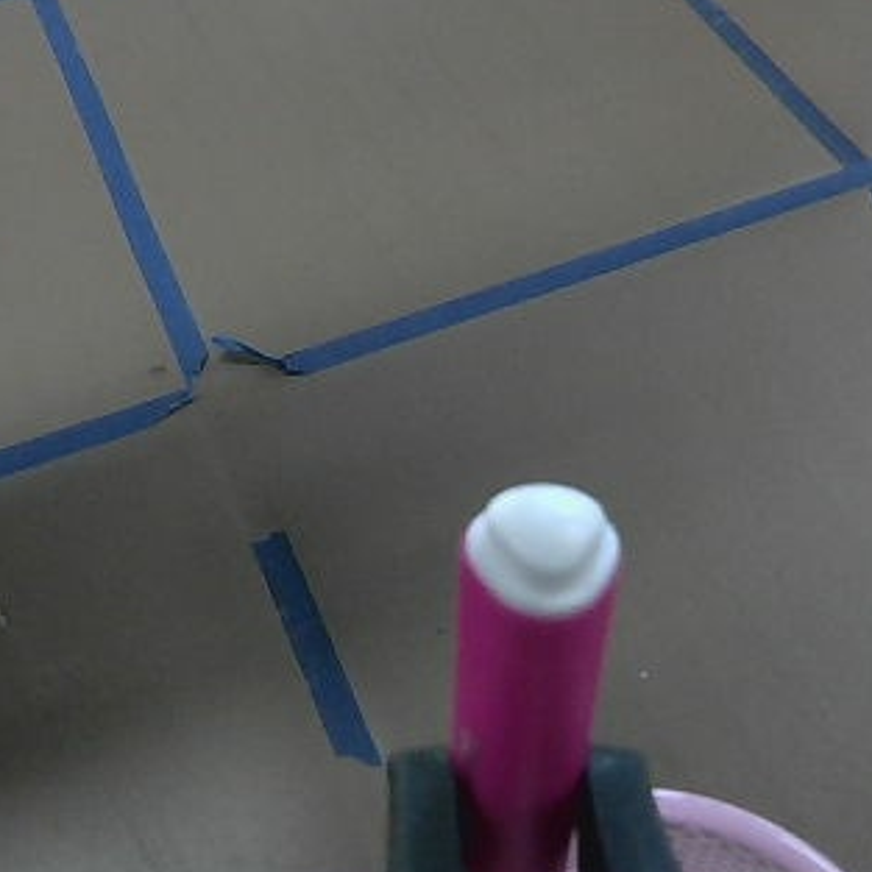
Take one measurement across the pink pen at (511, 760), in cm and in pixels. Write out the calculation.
Physical size ≈ 1.5 cm
Endpoints: (452, 755), (582, 768)
Apparent size = √((582 - 452)² + (768 - 755)²) = 131 px
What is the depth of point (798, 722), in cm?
32.2
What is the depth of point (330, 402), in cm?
39.1
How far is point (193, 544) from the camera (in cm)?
36.1
